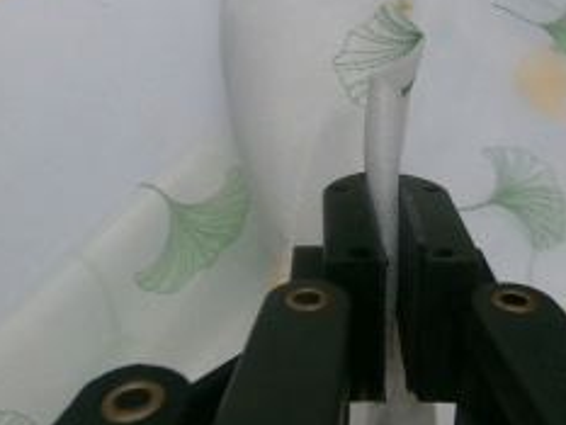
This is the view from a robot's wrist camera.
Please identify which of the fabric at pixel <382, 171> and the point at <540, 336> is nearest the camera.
point at <540, 336>

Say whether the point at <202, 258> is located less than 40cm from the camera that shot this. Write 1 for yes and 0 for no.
1

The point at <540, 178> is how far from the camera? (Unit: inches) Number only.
8.4

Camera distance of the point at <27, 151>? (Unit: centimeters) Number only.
25.0

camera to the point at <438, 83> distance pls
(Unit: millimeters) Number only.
259

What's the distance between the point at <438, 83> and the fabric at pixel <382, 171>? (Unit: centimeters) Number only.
17.6

